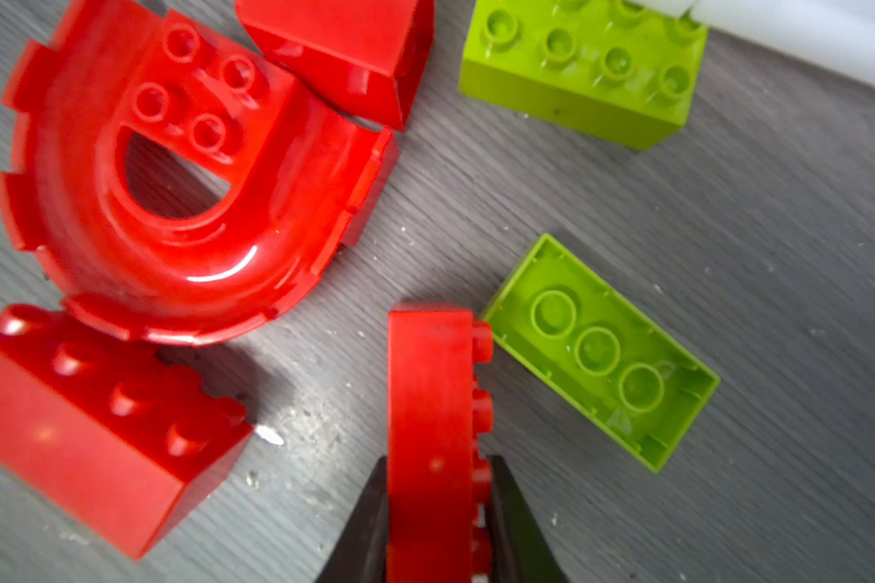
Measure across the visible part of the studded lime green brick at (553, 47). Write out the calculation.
Physical size: about 6.0 cm
Edges: (471, 21), (692, 91)
Size in pixels = sqrt((692 - 471)^2 + (91 - 21)^2) = 232 px
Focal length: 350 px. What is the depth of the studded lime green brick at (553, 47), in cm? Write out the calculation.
Depth = focal length * physical size / size in pixels = 350 * 6.0 / 232 = 9.1 cm
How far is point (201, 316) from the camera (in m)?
0.097
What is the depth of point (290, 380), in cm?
11.0
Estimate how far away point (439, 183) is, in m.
0.112
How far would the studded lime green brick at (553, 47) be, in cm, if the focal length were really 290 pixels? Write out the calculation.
Depth = focal length * physical size / size in pixels = 290 * 6.0 / 232 = 7.5 cm
